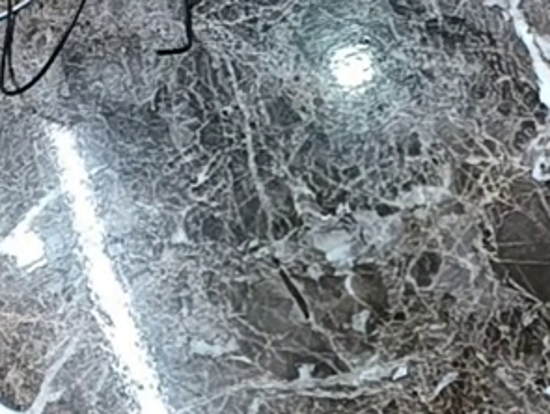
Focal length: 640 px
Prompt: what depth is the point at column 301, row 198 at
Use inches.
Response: Around 7.9 in.

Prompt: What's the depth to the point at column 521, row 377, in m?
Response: Maybe 0.169 m.

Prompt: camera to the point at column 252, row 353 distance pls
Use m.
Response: Around 0.192 m.

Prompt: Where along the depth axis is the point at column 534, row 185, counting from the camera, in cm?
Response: Maybe 18.2 cm.

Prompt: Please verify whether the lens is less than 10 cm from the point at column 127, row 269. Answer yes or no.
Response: no

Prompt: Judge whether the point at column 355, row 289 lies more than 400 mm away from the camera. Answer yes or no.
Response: no

